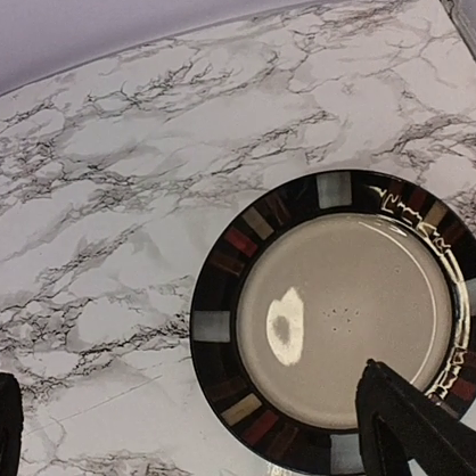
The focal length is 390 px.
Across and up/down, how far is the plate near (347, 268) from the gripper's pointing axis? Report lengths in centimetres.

12.2 centimetres to the right / 7.6 centimetres down.

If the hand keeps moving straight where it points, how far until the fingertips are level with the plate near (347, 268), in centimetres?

~15.8 centimetres.

